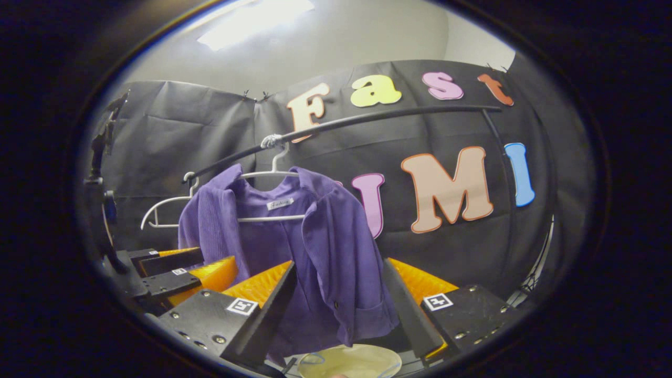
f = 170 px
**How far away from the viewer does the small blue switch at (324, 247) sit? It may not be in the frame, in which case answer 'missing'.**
missing

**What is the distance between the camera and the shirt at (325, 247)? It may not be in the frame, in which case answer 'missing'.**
28.8 cm

